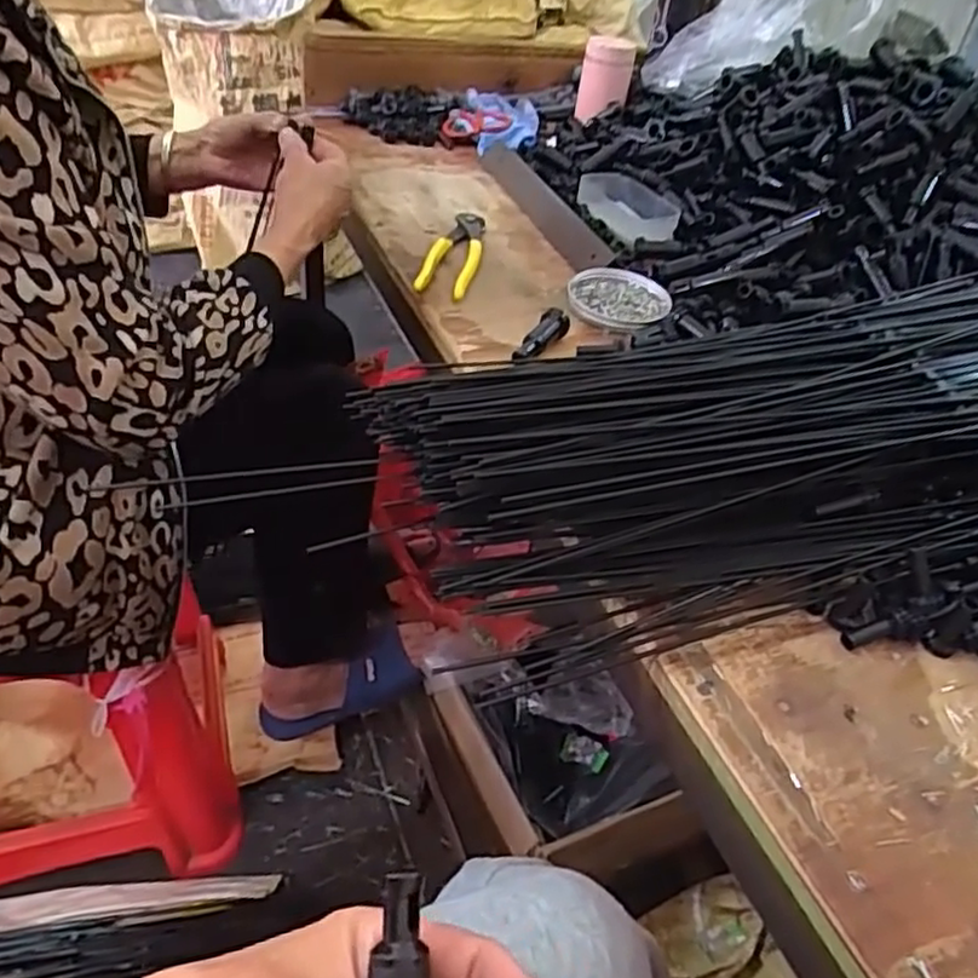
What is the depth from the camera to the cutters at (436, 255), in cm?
76.4
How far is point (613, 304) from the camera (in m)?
0.71
